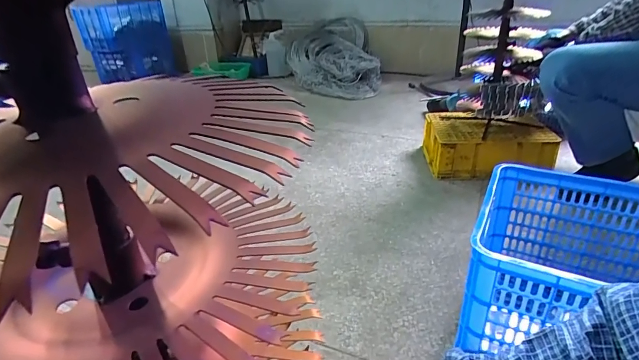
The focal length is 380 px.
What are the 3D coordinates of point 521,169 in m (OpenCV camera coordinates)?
(0.428, -0.023, 0.803)

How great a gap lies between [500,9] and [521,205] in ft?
2.407

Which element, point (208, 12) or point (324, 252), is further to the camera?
point (208, 12)

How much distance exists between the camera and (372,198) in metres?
1.238

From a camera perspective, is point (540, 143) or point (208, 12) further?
point (208, 12)

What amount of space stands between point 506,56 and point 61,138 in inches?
54.91

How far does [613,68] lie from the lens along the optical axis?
93.6 centimetres

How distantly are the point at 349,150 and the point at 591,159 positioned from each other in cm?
81.8

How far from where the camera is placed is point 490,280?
58.9 centimetres

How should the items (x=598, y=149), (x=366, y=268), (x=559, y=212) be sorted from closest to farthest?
(x=559, y=212), (x=366, y=268), (x=598, y=149)

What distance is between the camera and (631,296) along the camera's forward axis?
33.5 cm

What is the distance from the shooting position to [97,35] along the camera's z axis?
2.287 m

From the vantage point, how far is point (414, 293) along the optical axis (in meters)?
0.858

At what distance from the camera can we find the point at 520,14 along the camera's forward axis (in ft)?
3.821

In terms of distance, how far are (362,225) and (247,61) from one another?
6.840ft

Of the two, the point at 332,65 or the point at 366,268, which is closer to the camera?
the point at 366,268

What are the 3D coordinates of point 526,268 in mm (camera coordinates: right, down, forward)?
(301, 129, 552)

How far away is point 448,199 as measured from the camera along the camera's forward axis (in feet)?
3.876

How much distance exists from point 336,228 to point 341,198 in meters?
0.176

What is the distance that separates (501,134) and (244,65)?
2007 mm

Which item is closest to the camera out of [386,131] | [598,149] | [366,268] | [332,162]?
[366,268]

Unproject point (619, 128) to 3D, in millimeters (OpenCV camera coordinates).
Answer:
(833, -143, 1056)

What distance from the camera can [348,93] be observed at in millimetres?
2308
